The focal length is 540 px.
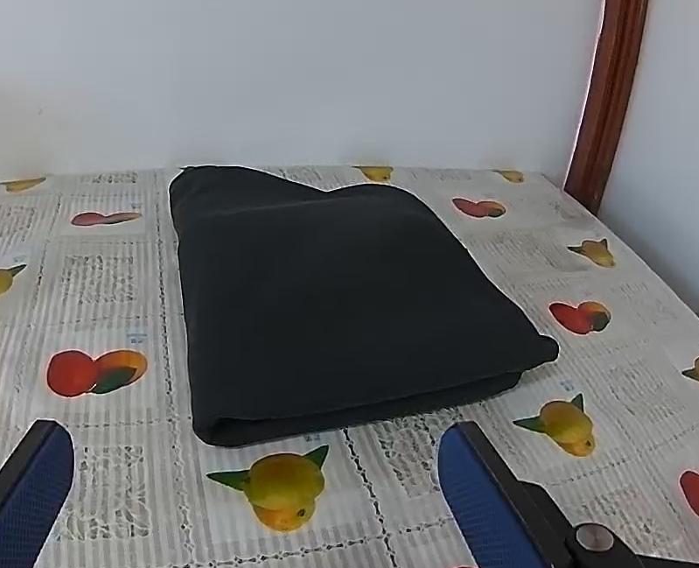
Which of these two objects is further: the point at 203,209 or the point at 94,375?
the point at 203,209

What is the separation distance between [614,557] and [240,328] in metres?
0.34

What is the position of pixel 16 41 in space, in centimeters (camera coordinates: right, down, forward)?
(-40.3, -30.9, 52.7)

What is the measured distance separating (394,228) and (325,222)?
65 millimetres

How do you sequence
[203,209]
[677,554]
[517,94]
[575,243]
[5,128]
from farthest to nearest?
[517,94]
[575,243]
[5,128]
[203,209]
[677,554]

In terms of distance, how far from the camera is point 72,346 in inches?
16.22

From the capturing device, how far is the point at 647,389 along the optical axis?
0.48 metres

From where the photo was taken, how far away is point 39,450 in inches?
3.57

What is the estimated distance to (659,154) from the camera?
775 millimetres

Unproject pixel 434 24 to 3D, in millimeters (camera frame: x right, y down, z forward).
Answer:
(133, -369, 705)

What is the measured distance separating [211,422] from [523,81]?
732mm

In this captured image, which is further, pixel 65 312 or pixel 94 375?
pixel 65 312

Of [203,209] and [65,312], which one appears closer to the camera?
[65,312]

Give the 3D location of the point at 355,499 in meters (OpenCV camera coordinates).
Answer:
(0.008, 0.143, 0.341)

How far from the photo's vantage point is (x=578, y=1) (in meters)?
0.75

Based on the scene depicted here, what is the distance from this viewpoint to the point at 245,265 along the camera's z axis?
17.34 inches

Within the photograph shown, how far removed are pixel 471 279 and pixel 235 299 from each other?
0.20m

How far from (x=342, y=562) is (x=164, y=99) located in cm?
58.6

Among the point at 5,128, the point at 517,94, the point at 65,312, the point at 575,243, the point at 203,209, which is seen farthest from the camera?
the point at 517,94

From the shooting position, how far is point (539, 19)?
749 millimetres

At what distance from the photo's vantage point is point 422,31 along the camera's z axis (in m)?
0.71

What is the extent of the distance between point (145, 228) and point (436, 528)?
0.44 m

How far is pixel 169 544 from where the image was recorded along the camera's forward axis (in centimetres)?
29.0
